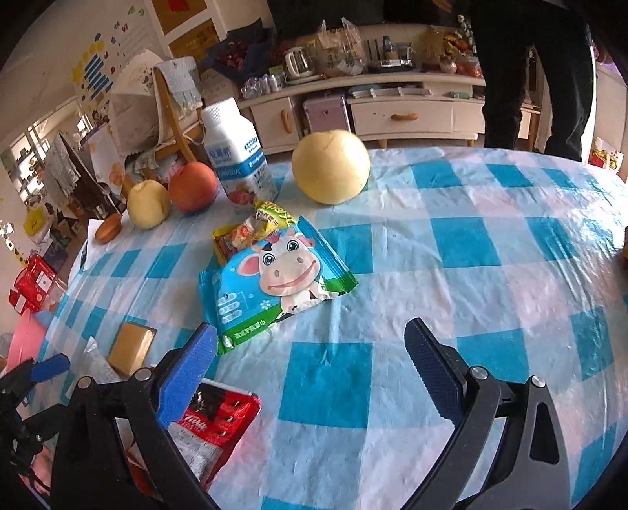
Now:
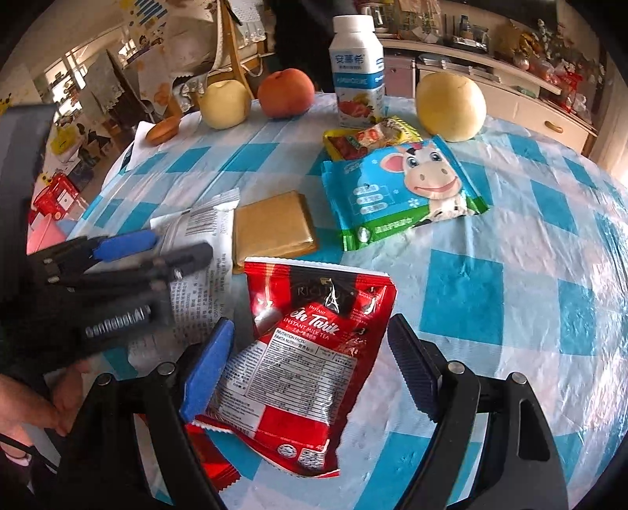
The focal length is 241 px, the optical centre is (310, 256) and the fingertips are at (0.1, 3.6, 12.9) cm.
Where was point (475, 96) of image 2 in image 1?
[350, 149]
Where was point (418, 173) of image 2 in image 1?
[273, 269]
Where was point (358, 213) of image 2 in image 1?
[221, 322]
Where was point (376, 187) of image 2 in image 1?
[234, 295]
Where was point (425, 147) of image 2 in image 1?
[283, 237]
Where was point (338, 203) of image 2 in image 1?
[209, 313]
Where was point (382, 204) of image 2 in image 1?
[238, 311]
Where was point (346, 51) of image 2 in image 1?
[215, 146]
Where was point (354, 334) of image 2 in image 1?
[217, 434]
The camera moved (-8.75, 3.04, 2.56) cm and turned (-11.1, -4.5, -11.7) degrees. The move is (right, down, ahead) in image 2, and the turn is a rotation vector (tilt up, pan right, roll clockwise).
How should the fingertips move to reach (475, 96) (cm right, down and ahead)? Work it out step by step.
Same point in image 1: (350, 149)
Lens distortion: too large to triangulate
Depth ≈ 15.1 cm
Right of the camera ≈ 15.8 cm
Down from the camera ≈ -15.4 cm
Offset = (right, down, depth) − fingertips = (15.8, -15.4, 15.1) − (0.1, 3.6, 12.9) = (15.7, -19.0, 2.2) cm
Would closing now pinch that exact spot? no
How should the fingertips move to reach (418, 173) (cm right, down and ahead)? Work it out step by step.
Same point in image 1: (273, 269)
Lens distortion: too large to triangulate
Depth ≈ 15.2 cm
Right of the camera ≈ 7.6 cm
Down from the camera ≈ -5.9 cm
Offset = (right, down, depth) − fingertips = (7.6, -5.9, 15.2) − (0.1, 3.6, 12.9) = (7.5, -9.5, 2.3) cm
Would closing now pinch that exact spot? no
